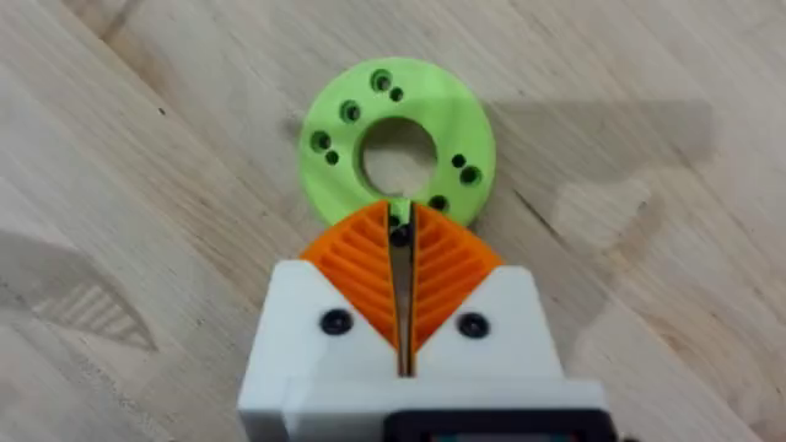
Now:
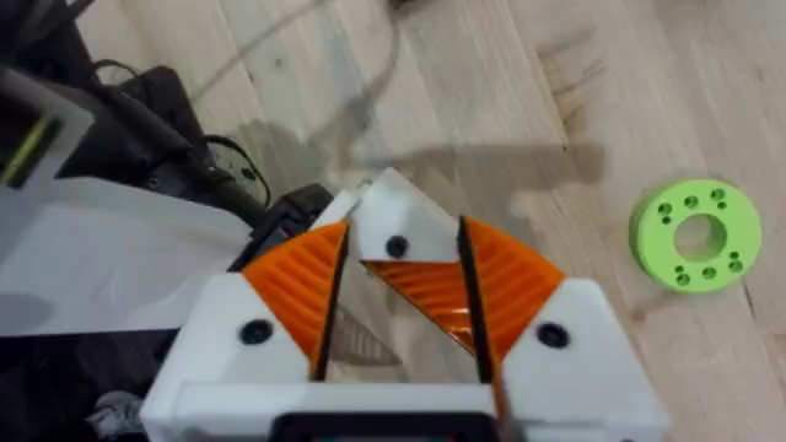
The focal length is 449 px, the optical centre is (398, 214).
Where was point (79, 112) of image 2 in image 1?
moved
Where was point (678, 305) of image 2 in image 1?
hidden
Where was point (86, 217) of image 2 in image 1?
out of view
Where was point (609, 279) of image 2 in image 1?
hidden
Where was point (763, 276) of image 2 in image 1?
[537, 178]
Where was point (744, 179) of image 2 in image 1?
[436, 49]
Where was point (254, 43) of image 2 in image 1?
out of view
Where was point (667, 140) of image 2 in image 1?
[301, 42]
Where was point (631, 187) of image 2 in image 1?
[287, 132]
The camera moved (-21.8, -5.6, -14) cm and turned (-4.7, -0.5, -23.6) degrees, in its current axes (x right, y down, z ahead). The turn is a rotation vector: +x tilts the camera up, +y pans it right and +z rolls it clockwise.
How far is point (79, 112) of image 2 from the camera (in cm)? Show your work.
Match in image 1: it moved, so can't triangulate
Depth ≈ 13.9 cm
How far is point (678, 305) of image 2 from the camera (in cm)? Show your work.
Match in image 1: hidden, so can't triangulate
Depth ≈ 37.0 cm
